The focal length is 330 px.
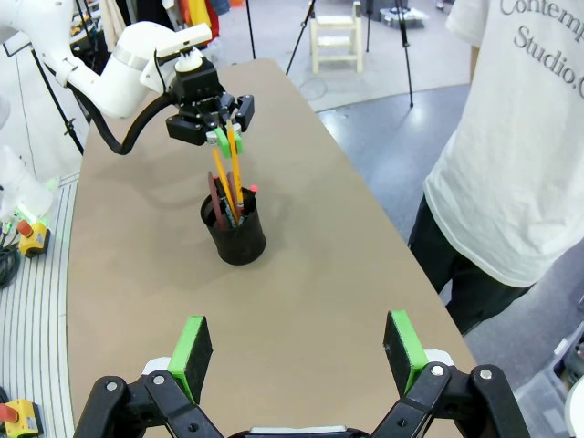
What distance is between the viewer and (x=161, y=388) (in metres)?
0.087

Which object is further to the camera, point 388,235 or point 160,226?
point 160,226

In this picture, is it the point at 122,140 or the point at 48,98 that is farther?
the point at 48,98

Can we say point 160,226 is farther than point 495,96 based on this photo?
Yes

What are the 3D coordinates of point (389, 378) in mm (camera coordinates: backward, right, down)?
(-404, 130, 203)

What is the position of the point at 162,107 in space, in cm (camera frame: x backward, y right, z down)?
(-48.0, -20.7, -19.3)

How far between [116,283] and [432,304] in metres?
0.522

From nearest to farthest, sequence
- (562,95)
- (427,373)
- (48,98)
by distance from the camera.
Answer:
(427,373) → (562,95) → (48,98)

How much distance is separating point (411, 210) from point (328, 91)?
4.201ft

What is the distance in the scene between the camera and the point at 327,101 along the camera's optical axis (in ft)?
7.873

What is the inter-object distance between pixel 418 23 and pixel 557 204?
4.228 m

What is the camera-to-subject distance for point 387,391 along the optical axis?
39.3cm

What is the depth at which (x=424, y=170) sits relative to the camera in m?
1.920

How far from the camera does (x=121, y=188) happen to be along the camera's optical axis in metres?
0.659

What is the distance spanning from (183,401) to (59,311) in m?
0.778

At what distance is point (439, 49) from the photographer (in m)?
2.965

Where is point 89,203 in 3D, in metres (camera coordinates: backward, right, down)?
(-0.645, -0.452, -0.055)

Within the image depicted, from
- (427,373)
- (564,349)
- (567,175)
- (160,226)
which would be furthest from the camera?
(564,349)

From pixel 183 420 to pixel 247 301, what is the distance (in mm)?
419

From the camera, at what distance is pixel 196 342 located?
11.9 cm

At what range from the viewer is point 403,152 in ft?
6.651

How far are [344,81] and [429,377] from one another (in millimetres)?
2803

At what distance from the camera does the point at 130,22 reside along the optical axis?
148.7cm
